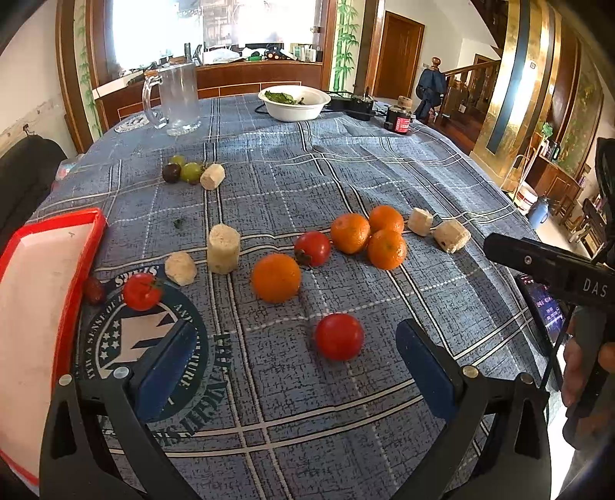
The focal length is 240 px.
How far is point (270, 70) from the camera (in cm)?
87.1
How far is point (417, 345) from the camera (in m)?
0.09
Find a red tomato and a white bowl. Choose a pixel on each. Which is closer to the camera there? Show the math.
Red tomato: pixel (340, 335), depth ≈ 13.6 cm
White bowl: pixel (314, 99), depth ≈ 44.4 cm
Comparison: 13.6 < 44.4
Closer: red tomato
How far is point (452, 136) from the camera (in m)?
2.29
